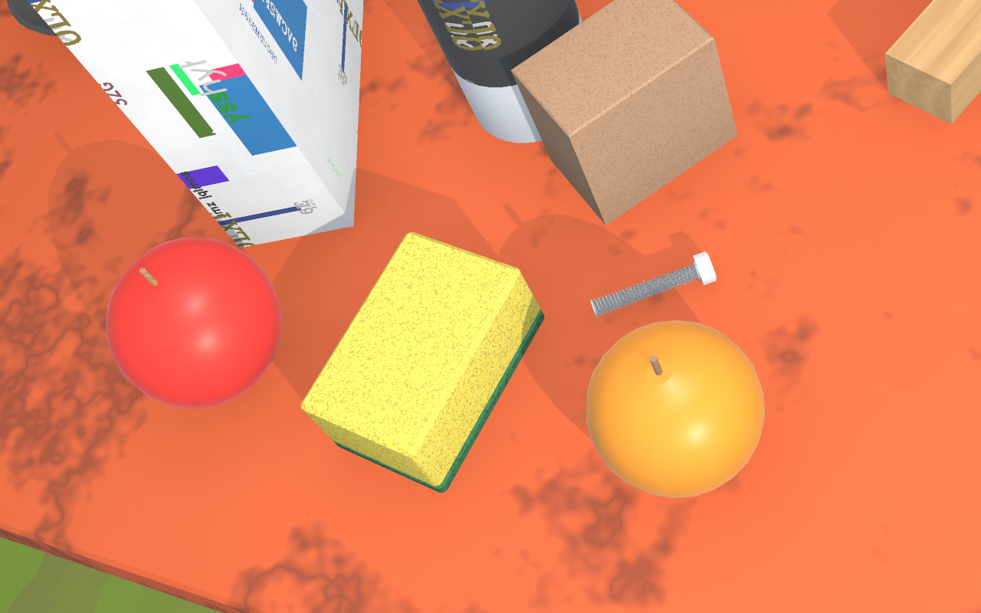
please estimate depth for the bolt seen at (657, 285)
20.9 in.

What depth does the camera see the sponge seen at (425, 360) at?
20.0 in.

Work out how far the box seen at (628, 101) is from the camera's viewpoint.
20.2 in.

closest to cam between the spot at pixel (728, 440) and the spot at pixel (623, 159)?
The spot at pixel (728, 440).

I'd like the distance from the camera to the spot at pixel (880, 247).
20.4 in.

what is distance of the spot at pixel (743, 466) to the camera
18.6 in.

